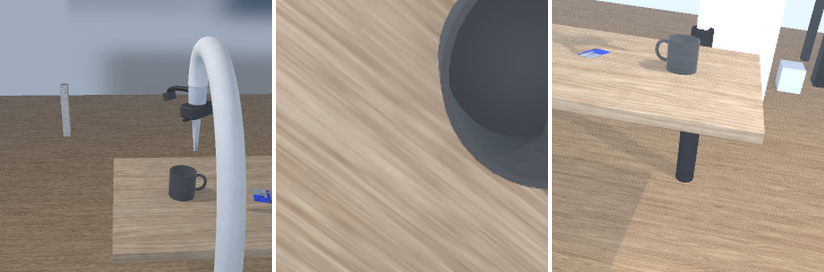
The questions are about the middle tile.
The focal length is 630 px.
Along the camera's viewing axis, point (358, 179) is 33.8 centimeters out.
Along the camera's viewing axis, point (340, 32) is 32.2 centimeters out.
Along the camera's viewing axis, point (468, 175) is 33.6 centimeters out.
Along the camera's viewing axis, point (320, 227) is 34.4 centimeters out.
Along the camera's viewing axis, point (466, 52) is 31.8 centimeters out.
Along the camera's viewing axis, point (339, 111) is 33.1 centimeters out.
